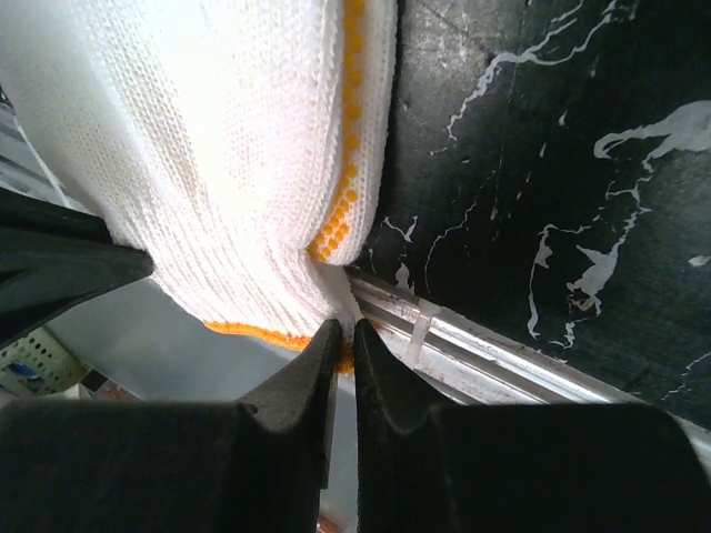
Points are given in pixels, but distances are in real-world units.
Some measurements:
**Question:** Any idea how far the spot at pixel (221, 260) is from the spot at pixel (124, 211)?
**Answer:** 1.4 inches

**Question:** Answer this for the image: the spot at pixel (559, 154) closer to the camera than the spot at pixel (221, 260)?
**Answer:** yes

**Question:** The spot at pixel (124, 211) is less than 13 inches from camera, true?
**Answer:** yes

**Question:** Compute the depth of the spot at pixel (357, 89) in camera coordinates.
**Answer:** 3.6 inches

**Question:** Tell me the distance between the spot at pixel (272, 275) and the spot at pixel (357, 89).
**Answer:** 2.6 inches

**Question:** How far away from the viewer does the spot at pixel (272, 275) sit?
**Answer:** 5.4 inches

